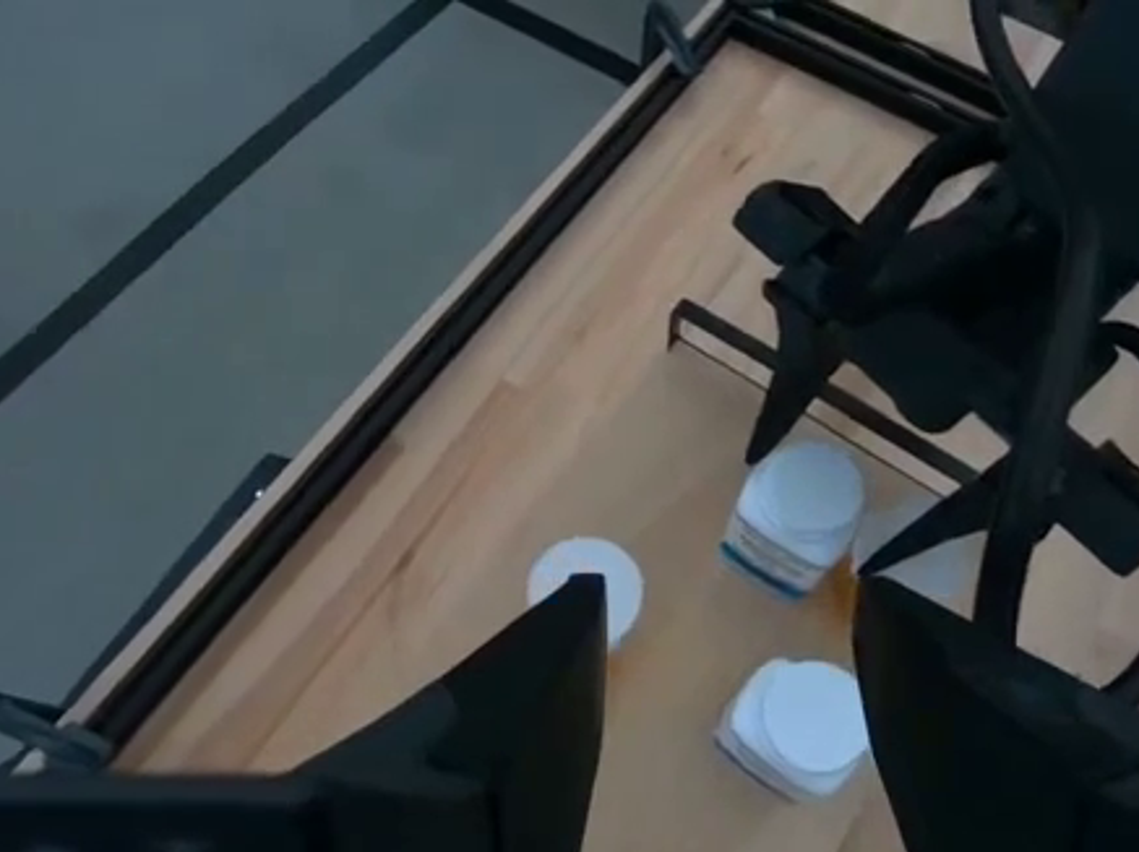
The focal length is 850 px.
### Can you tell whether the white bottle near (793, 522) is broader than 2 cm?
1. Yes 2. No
1

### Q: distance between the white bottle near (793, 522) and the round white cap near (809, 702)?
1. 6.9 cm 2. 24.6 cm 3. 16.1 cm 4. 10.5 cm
1

